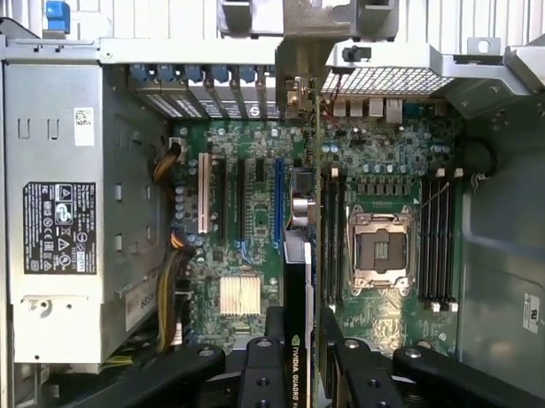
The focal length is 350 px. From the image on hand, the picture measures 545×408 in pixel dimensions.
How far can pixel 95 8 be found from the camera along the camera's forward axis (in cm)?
39.9

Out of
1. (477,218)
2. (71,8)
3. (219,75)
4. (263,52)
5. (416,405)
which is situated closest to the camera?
(416,405)

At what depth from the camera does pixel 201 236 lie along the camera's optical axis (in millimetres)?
385

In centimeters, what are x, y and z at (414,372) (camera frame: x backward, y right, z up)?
(-10.0, 4.1, -4.9)

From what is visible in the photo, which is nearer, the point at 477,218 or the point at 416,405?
the point at 416,405

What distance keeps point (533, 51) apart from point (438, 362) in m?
0.244

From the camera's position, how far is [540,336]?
27.2cm

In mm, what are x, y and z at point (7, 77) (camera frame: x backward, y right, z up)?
(-237, -179, 86)

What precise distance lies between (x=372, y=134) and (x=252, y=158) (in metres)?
0.135

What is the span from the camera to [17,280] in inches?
9.57

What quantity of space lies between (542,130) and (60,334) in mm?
392

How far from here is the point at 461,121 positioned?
15.24 inches

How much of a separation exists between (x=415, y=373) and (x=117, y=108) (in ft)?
0.841

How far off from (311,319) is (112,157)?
19.5 centimetres

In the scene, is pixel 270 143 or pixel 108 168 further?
pixel 270 143

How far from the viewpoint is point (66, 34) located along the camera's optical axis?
0.244 meters

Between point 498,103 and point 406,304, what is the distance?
8.89 inches

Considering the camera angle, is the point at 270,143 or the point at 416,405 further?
the point at 270,143

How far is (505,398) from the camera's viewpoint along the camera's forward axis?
0.082m

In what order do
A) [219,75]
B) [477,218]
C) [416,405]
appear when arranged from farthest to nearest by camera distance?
1. [477,218]
2. [219,75]
3. [416,405]

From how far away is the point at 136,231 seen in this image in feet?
0.999

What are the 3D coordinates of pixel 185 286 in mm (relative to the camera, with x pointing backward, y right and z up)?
(-384, -95, -91)

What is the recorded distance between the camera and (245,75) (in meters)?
0.263
